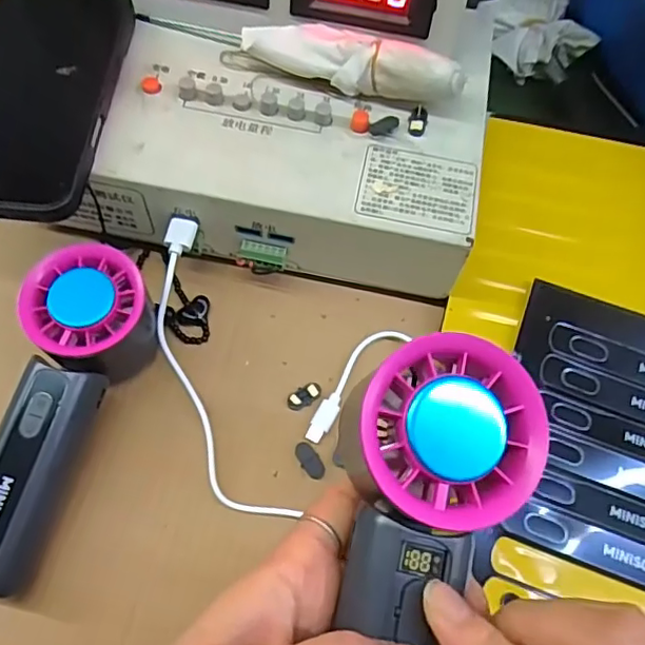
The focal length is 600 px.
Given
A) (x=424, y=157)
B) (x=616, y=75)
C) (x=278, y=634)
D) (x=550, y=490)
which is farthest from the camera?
(x=616, y=75)

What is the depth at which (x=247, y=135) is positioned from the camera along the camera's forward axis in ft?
1.056

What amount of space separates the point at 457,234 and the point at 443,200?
0.066 feet

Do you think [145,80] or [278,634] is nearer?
[278,634]

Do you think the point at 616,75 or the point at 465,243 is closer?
the point at 465,243

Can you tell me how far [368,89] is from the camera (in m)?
0.323

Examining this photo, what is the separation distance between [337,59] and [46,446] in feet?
0.804

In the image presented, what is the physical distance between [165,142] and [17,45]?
9.3 centimetres

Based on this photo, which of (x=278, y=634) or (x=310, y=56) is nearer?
(x=278, y=634)

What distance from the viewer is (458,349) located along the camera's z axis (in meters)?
0.192

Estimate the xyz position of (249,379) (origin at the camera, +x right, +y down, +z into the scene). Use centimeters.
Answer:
(-3.7, 2.9, 30.5)

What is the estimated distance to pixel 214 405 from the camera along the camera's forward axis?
0.298 metres

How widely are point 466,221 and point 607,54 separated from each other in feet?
0.694

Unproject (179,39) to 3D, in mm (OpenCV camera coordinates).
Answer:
(-82, -162, 346)

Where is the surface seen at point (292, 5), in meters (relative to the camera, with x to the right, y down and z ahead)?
(-0.017, -0.176, 0.335)

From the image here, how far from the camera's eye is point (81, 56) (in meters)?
0.327

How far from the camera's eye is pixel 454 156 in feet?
1.075

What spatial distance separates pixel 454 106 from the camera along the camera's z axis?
12.78 inches

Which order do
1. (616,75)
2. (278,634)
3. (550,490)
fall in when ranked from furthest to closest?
(616,75) > (550,490) > (278,634)

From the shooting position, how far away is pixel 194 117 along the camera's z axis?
12.67 inches

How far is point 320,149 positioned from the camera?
0.326 meters

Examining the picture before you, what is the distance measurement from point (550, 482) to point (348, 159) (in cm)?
19.6

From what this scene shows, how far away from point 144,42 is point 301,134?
0.107 metres
